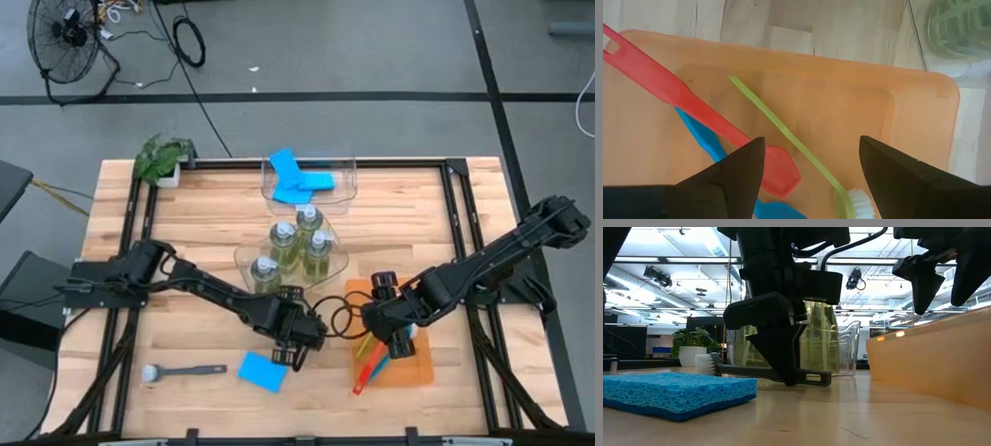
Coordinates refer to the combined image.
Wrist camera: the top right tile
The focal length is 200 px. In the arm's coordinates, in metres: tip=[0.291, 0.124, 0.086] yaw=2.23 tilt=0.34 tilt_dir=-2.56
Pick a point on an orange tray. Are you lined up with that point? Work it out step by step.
Orange tray: at (906, 122)
Spot straight below the gripper: (802, 126)
Gap right in the image ≈ 0.113 m
Gap up in the image ≈ 0.004 m
Image right, in the arm's axes = (cos(yaw), sin(yaw)) = (cos(2.23), sin(2.23)) = (-0.612, 0.790)
Image up, in the arm's axes = (-sin(yaw), cos(yaw)) = (-0.790, -0.612)
Move = gap right × image right + gap up × image up = 0.113 × (-0.612, 0.790) + 0.004 × (-0.790, -0.612) = (-0.072, 0.087) m
New position = tip + move = (0.291, 0.124) + (-0.072, 0.087) = (0.219, 0.211) m
Distance to move = √((-0.072)² + 0.087²) = 0.113 m
Lined up (within 0.02 m)? 0.113 ≥ 0.02, so no
